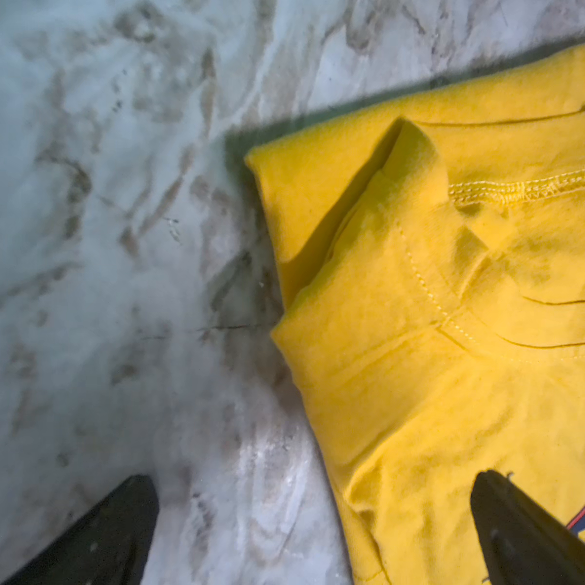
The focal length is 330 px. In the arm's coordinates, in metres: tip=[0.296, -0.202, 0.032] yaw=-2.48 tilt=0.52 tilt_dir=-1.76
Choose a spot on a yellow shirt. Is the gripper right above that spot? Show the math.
Yellow shirt: pixel (516, 325)
Going straight down, the gripper lands at: (293, 450)
Gap right in the image ≈ 0.087 m
Gap up in the image ≈ 0.036 m
Image right, in the arm's axes = (cos(yaw), sin(yaw)) = (cos(-2.48), sin(-2.48)) = (-0.789, -0.614)
Image up, in the arm's axes = (-sin(yaw), cos(yaw)) = (0.614, -0.789)
Move = gap right × image right + gap up × image up = 0.087 × (-0.789, -0.614) + 0.036 × (0.614, -0.789) = (-0.047, -0.082) m
New position = tip + move = (0.296, -0.202) + (-0.047, -0.082) = (0.249, -0.284) m
Distance to move = √((-0.047)² + (-0.082)²) = 0.095 m
Lined up (within 0.02 m)? 0.095 ≥ 0.02, so no
